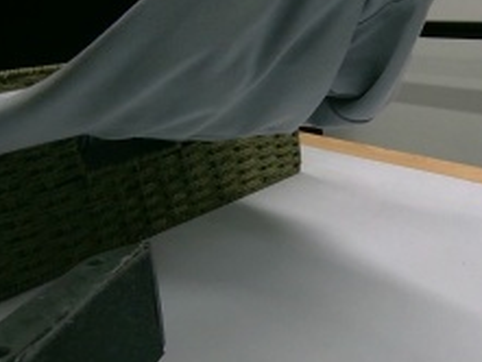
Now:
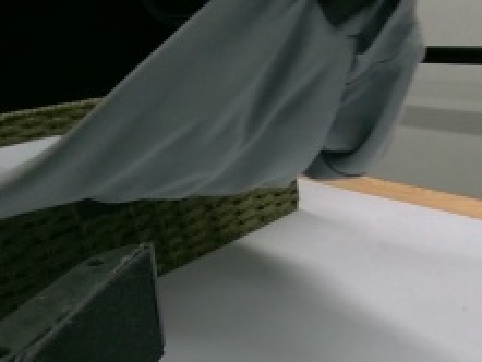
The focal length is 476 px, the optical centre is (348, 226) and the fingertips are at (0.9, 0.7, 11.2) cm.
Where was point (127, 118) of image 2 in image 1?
[139, 43]
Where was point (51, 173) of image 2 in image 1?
[58, 99]
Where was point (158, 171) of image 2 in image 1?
[165, 103]
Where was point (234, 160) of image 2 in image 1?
[242, 97]
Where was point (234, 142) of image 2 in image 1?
[243, 78]
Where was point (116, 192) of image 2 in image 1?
[123, 125]
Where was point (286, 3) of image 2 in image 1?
out of view
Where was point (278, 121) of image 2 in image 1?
[288, 58]
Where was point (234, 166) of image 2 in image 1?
[241, 104]
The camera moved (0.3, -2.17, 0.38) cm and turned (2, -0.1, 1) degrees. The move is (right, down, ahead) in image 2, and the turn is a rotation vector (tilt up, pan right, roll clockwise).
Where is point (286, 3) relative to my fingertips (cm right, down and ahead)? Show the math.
Match in image 1: out of view, so can't triangulate
Estimated depth ≈ 20.8 cm
Right of the camera = (x − centre x) × depth ÷ focal length = (286 − 348) × 20.8 ÷ 476 = -2.7 cm
Down from the camera = (y − centre y) × depth ÷ focal length = (3 − 226) × 20.8 ÷ 476 = -9.7 cm
Offset = (right, down, depth) − fingertips = (-2.7, -9.7, 20.8) − (0.9, 0.7, 11.2) = (-3.6, -10.4, 9.6) cm
Is that point where the fingertips would close? no
